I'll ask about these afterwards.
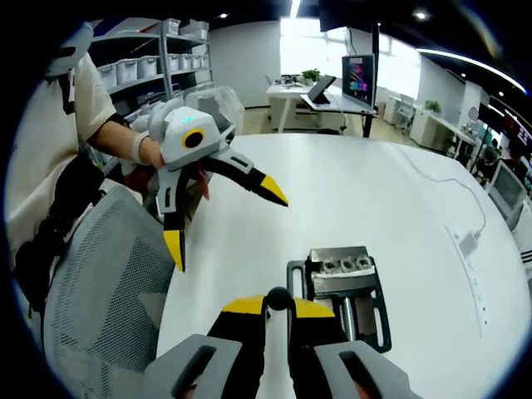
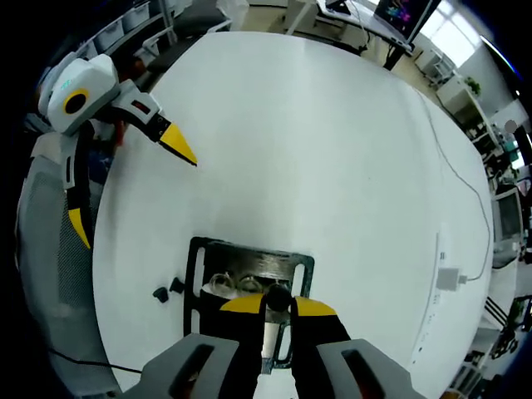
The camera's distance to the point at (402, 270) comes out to 202mm.
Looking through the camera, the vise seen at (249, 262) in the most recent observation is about 141mm away.
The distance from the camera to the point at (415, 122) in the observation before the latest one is 2392mm.
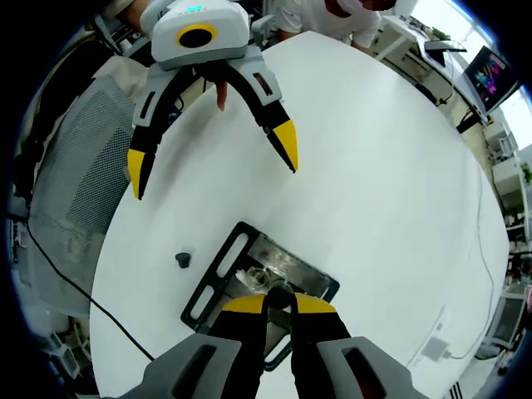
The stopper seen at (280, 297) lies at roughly 115mm from the camera.
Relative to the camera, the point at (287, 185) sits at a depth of 202mm.
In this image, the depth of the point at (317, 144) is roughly 213mm.
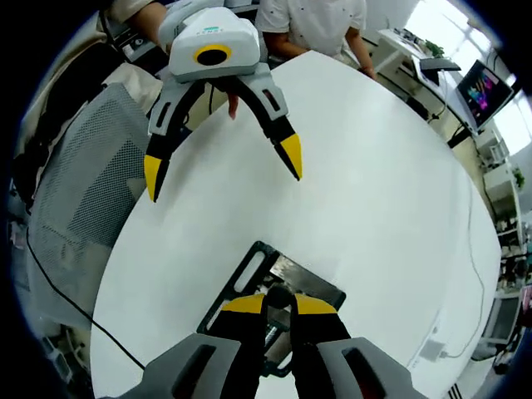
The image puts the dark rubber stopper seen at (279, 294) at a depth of 121mm.
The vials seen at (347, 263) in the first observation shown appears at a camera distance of 195mm.
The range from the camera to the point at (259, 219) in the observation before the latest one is 195mm.
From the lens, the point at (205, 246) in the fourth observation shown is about 201mm away.
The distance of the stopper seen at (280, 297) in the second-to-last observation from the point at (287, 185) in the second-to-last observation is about 126mm.
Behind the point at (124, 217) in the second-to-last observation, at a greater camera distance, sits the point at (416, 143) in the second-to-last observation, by 37mm.
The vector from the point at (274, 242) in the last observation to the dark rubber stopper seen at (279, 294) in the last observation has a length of 93mm.
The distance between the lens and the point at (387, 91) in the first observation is 2918mm.
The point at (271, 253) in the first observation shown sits 266mm from the camera.
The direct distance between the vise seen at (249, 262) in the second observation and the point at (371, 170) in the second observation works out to 204mm.
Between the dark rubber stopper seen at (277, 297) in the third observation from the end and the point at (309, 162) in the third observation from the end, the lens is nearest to the dark rubber stopper seen at (277, 297) in the third observation from the end.
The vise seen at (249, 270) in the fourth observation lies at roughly 198mm from the camera.
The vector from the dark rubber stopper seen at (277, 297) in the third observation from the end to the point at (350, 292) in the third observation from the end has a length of 124mm.
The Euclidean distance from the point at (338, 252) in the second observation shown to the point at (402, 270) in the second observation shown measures 123mm.
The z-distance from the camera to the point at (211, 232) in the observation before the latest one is 190mm.
